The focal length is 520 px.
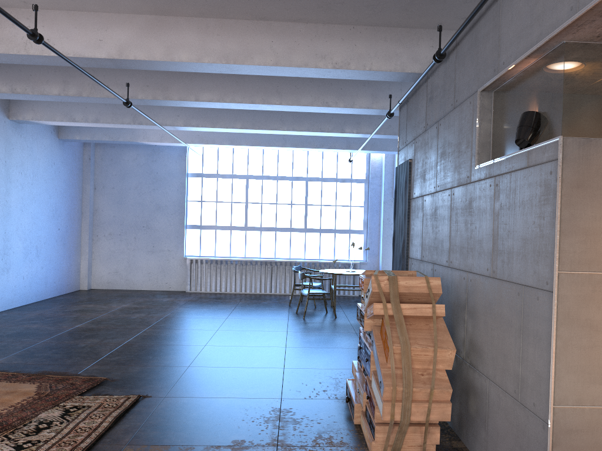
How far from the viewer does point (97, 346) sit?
6.87 meters

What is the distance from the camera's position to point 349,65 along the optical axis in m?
5.92

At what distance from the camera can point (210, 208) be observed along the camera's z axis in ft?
43.6

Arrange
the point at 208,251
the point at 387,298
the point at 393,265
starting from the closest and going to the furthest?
the point at 387,298, the point at 393,265, the point at 208,251

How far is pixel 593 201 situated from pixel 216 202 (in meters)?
11.4

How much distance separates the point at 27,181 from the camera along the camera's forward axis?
10.1m

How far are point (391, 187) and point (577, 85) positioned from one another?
1012 cm

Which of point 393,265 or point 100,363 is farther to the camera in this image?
point 393,265

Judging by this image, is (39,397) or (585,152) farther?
(39,397)

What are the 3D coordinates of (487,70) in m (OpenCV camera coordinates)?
(1.19, -1.21, 3.78)

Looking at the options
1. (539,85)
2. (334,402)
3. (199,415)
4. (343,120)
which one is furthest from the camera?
(343,120)

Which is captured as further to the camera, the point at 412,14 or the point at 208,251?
the point at 208,251

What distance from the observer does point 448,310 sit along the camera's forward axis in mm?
4549

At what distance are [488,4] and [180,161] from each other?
10.5 meters

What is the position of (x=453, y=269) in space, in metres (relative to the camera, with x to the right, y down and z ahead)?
(1.11, 0.28, 4.44)

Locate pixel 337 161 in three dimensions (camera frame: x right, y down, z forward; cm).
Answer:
(37, -194, 1343)

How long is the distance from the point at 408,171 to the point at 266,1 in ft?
8.04

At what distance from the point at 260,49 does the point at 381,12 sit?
139 cm

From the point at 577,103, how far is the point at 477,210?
3.80 feet

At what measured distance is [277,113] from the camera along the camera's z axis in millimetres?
9677

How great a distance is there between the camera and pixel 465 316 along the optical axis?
4.08m

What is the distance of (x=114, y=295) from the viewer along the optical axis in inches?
469

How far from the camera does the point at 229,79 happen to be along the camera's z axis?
25.1ft
